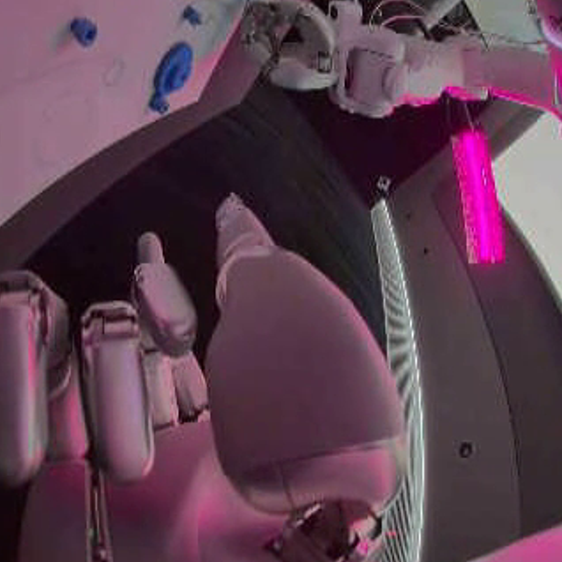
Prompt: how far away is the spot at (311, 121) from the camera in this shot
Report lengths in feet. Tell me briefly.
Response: Roughly 7.8 ft from the viewpoint.

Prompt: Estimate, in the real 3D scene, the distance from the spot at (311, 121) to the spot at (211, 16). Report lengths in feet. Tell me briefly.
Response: Around 8.1 ft, point to point.

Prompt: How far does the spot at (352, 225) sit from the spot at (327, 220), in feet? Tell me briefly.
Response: My estimate is 1.5 ft.

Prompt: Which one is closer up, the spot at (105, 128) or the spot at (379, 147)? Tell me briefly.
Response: The spot at (105, 128), it seems.

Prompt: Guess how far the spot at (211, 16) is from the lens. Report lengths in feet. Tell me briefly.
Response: The spot at (211, 16) sits about 0.7 ft away.

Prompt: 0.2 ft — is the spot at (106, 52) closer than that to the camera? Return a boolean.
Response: False

